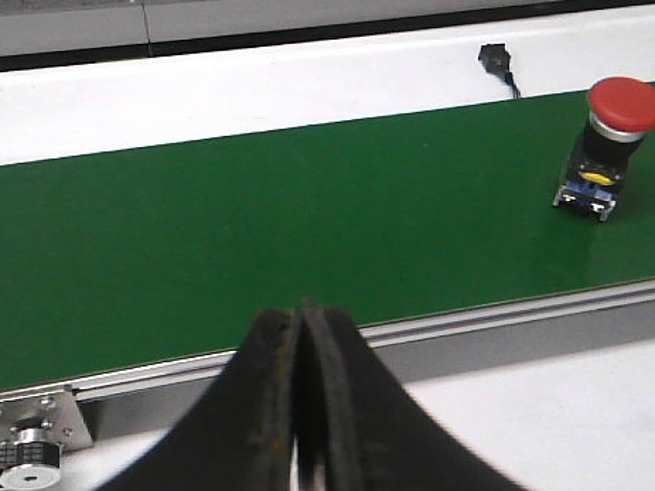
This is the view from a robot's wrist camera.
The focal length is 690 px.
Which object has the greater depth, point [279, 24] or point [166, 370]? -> Point [279, 24] is more distant.
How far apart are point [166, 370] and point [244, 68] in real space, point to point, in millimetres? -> Roughly 317 millimetres.
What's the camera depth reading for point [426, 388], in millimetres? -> Point [426, 388] sits about 414 millimetres away.
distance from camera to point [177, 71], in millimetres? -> I'd say 570 millimetres.
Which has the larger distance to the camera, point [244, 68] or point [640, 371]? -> I think point [244, 68].
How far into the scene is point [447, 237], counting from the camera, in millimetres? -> The camera is 390 millimetres from point [447, 237].
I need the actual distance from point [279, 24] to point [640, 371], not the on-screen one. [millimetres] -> It's about 385 millimetres.
